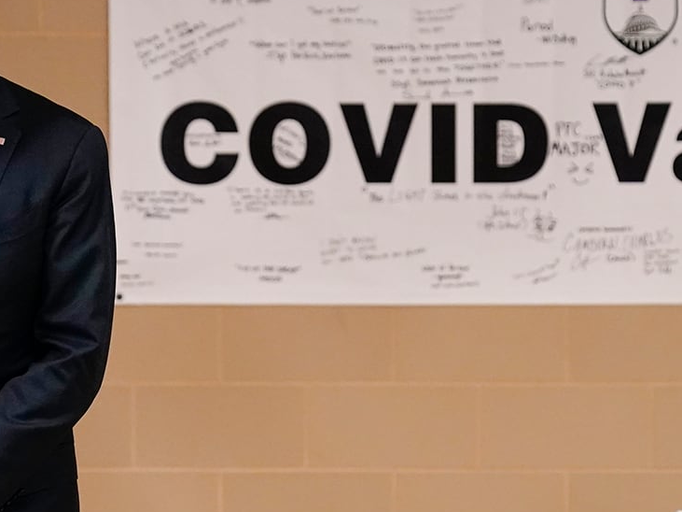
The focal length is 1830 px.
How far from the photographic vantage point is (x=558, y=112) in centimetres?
470

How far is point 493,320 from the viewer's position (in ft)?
15.5

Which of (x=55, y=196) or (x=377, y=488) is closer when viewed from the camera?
(x=55, y=196)

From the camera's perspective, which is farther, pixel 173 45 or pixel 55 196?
pixel 173 45

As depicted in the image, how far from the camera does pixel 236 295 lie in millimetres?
4762

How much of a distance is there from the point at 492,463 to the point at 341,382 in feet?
1.47

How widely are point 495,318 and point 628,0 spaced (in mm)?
879

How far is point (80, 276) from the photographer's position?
104 inches

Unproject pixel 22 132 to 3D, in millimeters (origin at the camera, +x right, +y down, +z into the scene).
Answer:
(-452, -175, 2675)

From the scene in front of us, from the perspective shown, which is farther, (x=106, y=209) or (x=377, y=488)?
(x=377, y=488)

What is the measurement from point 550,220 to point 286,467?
3.08 ft

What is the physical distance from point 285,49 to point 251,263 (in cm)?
55

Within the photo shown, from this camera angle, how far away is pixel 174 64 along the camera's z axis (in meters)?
4.77

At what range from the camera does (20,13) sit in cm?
480

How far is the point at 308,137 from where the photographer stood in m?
4.74

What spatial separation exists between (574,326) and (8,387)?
7.86ft

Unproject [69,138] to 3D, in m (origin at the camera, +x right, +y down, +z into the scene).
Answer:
(-0.39, -0.17, 2.69)

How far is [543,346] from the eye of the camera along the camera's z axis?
4727 millimetres

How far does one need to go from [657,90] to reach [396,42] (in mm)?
681

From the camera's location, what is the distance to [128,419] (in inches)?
188

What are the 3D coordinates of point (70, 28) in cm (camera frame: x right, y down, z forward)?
(-69, -58, 479)
